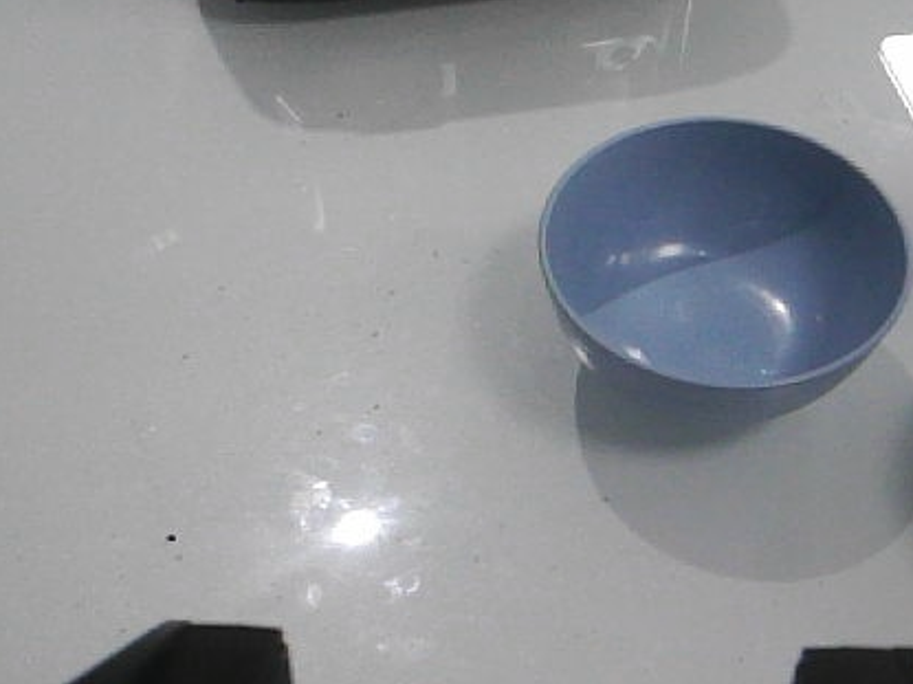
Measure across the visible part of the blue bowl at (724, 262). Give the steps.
Physical size: about 13.2 cm
Opposite edges: (542, 230), (902, 291)
Size in the image = sqrt((902 - 542)^2 + (291 - 230)^2) = 365 px
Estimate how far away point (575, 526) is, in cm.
39.1
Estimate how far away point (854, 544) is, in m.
0.387
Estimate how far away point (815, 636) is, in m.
0.367
